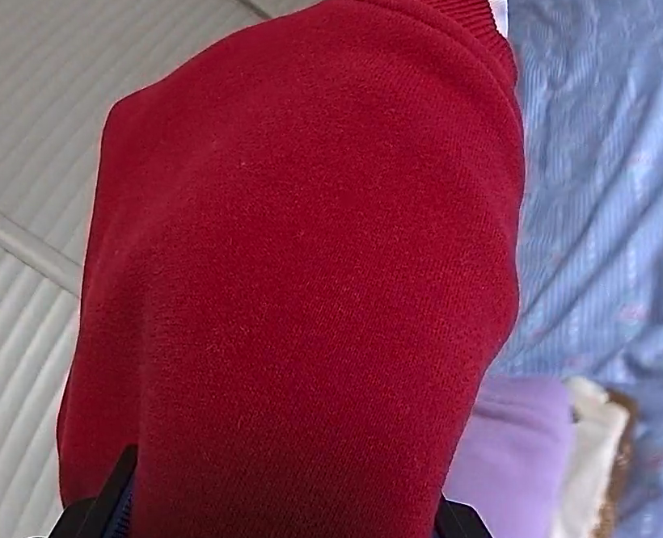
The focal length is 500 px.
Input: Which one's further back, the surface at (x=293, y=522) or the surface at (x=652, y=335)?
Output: The surface at (x=652, y=335)
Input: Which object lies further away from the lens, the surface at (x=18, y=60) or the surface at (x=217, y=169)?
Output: The surface at (x=18, y=60)
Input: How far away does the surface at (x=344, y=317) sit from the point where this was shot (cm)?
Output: 8.2cm
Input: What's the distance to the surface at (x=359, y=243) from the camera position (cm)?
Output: 8.8cm
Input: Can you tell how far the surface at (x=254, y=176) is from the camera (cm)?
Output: 9.5cm
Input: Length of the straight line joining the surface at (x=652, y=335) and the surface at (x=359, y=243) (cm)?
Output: 34.4cm
